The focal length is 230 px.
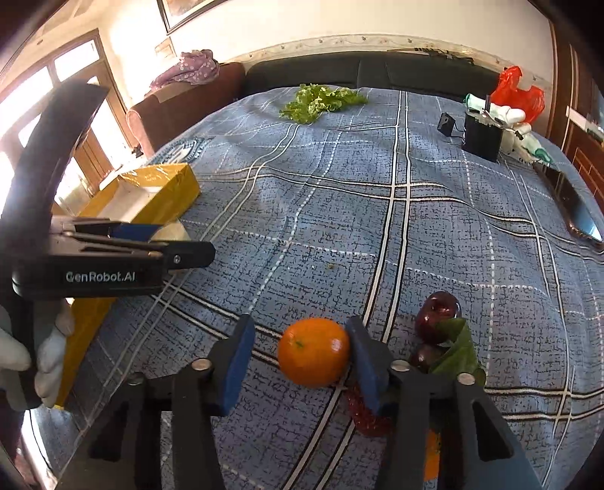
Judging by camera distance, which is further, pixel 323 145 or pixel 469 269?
pixel 323 145

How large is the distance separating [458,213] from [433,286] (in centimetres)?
6.9

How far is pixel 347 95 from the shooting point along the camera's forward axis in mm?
338

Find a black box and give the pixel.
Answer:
[483, 138]

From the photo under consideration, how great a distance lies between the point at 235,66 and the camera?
1.22m

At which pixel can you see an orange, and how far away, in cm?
[314,351], 9.4 cm

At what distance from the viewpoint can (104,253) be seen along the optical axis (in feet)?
0.24

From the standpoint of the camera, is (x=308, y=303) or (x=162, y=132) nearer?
(x=308, y=303)

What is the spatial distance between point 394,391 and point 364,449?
0.168 feet

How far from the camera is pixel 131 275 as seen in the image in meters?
0.08

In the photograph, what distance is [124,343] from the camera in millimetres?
139

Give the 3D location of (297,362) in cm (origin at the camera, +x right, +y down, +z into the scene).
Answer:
(0.0, 4.4, 9.4)

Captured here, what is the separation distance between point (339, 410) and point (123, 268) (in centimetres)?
12.0

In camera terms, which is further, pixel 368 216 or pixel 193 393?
pixel 368 216

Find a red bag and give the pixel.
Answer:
(517, 94)

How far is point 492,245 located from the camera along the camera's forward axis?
12.2 centimetres

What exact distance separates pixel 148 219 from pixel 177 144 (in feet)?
1.02

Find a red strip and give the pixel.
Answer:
[362, 411]

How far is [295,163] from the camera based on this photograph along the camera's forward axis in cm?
23.7

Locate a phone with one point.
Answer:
(578, 211)

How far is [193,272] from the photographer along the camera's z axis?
17.3cm

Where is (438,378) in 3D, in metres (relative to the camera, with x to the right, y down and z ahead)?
(0.050, 0.042, 0.063)
